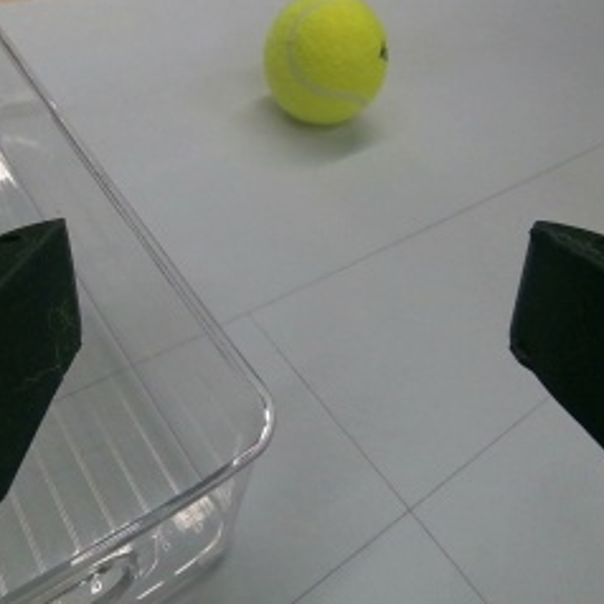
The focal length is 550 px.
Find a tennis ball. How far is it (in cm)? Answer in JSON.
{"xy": [326, 52], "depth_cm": 26.6}
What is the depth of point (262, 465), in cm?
17.8
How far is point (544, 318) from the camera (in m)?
0.09
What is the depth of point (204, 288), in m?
0.22
